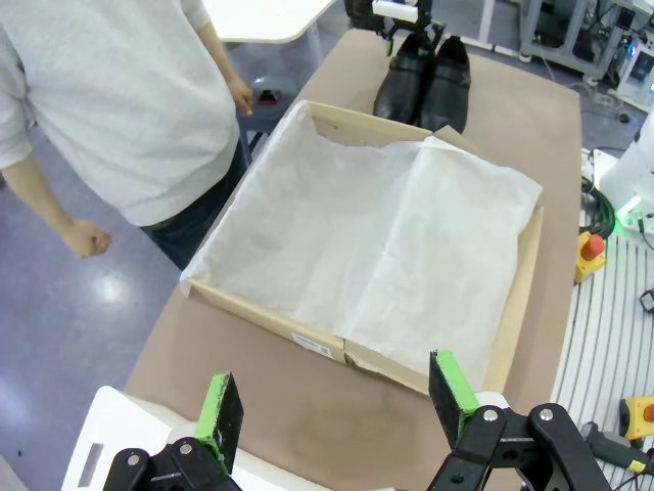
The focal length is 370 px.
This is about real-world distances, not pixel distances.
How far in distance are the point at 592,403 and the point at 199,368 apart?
59.5cm

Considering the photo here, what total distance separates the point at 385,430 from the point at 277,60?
239.1 centimetres

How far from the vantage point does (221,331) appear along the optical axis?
1.734ft

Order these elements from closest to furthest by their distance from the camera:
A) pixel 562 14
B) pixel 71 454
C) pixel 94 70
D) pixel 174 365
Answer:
pixel 94 70 < pixel 174 365 < pixel 71 454 < pixel 562 14

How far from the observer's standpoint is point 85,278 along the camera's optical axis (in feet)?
5.28

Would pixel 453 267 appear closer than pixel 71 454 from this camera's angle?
Yes

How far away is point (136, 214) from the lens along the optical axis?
2.111 feet

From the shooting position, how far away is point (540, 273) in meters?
0.52

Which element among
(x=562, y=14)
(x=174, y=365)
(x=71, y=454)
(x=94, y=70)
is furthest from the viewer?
(x=562, y=14)

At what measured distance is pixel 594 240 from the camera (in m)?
0.47

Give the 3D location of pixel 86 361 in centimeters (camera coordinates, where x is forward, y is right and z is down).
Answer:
(144.1, -117.9, 45.7)

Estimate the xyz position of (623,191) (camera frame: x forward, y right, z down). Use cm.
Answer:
(49.8, 50.6, -12.8)

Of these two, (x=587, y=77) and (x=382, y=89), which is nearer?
(x=382, y=89)

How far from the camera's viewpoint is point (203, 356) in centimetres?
51.6

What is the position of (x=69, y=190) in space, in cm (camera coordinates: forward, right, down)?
(187.9, -166.5, -46.9)

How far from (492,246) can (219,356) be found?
412 millimetres

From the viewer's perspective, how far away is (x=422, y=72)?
619mm

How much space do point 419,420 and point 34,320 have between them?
207.7cm

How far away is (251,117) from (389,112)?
3.184ft

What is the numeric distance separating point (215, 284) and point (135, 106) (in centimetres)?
30.5

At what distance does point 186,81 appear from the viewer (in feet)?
1.75

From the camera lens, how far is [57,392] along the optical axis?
1.38 metres

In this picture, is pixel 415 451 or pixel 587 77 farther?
pixel 587 77
